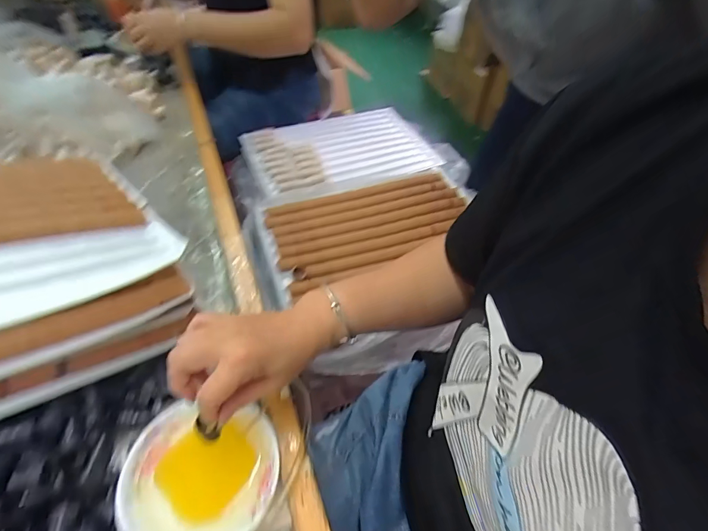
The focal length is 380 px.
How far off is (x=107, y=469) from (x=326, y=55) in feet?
5.35

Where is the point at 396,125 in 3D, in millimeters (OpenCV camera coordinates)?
(121, -398, 1081)

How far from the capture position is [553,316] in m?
0.21

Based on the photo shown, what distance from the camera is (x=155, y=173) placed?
677 mm

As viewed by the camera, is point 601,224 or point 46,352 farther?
point 46,352

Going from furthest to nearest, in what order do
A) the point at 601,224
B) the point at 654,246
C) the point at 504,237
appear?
the point at 504,237, the point at 601,224, the point at 654,246

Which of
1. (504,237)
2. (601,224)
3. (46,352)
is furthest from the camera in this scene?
(46,352)

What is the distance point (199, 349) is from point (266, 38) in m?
0.72

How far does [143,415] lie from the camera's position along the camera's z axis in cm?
38.3

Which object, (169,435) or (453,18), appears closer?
(169,435)

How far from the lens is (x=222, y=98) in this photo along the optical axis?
41.59 inches

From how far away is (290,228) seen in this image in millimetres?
743

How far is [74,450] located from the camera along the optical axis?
1.129 ft

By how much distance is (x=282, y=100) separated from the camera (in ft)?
3.58

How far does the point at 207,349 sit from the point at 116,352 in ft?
0.48

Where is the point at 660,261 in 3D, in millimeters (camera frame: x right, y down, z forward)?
(136, -2, 168)

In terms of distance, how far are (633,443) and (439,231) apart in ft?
1.97

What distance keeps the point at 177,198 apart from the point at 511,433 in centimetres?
59.0

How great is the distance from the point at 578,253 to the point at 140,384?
0.42 m

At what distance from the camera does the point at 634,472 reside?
17.1 cm

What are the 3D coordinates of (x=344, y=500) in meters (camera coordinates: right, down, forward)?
(-0.011, 0.260, 0.421)

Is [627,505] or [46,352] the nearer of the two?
[627,505]

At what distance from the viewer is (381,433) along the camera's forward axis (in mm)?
435
